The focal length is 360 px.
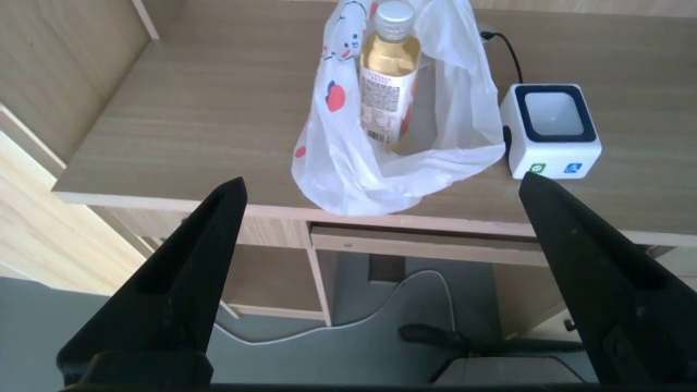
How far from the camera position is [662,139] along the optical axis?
493mm

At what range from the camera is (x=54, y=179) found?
1.632ft

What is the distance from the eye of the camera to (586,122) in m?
0.428

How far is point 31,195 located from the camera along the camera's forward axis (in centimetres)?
55.0

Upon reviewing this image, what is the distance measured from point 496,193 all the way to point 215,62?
1.537ft

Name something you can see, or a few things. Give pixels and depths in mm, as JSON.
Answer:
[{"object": "bag", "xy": [408, 163], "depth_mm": 343}]

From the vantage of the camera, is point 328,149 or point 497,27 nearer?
point 328,149

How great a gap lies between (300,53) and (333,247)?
0.321 metres

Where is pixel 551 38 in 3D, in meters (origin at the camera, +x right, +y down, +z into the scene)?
(0.355, -0.287, 0.622)

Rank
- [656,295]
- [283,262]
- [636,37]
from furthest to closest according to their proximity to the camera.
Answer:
[283,262] > [636,37] > [656,295]

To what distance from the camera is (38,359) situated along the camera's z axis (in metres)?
1.011

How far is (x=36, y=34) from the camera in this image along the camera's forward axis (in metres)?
0.437

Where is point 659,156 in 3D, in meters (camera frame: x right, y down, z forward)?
(0.414, -0.065, 0.478)

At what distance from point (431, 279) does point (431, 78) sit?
71.2 centimetres

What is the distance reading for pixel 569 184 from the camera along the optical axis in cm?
45.3

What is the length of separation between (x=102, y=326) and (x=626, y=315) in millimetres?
108

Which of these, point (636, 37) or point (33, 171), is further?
point (636, 37)

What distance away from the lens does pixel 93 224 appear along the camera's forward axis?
2.004 ft
